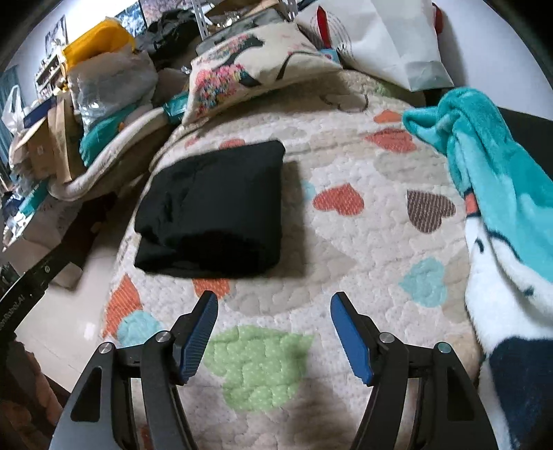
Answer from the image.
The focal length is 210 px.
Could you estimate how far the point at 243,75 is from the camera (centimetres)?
approximately 35.6 centimetres
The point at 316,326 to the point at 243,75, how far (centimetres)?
approximately 47.5 centimetres
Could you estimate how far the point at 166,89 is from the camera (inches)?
approximately 24.4 inches
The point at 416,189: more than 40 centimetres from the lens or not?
no
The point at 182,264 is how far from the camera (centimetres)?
approximately 21.6 centimetres
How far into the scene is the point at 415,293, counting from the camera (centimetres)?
approximately 16.3 centimetres
